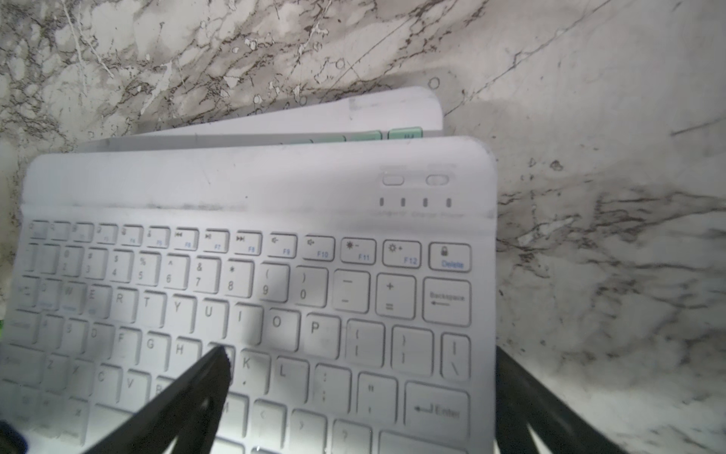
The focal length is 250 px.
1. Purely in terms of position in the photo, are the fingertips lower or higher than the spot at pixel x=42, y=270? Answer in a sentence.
The fingertips are lower in the photo.
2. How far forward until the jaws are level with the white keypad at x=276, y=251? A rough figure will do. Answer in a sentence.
That'd be 0.03 meters.
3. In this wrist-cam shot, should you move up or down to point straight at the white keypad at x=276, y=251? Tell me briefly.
In the picture, up.
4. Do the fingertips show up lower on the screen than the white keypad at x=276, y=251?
Yes.
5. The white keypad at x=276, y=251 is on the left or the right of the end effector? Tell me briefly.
Left, judging by the image.
